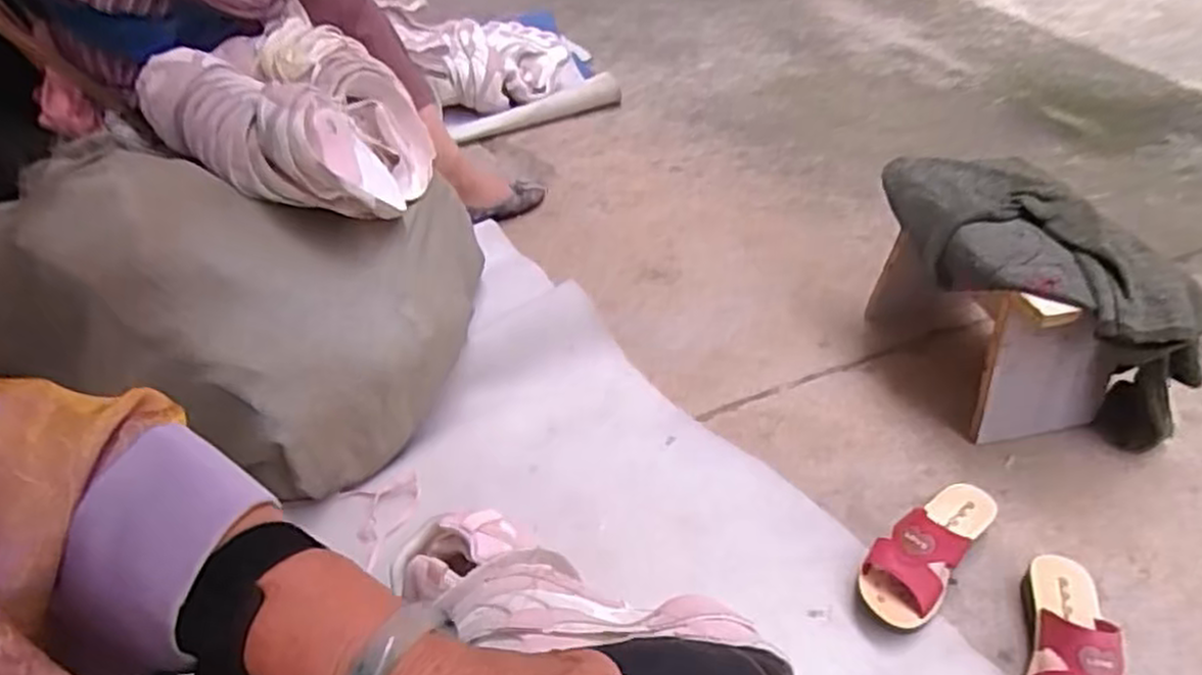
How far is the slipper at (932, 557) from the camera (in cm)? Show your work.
Edge pixels: (968, 484), (882, 624)
Actual size across the view ≈ 18.6 cm
Size in pixels = √((968 - 882)² + (624 - 484)²) = 164 px
Focal length ≈ 760 px
Depth = focal length × actual size / size in pixels = 760 × 18.6 / 164 = 86.2 cm
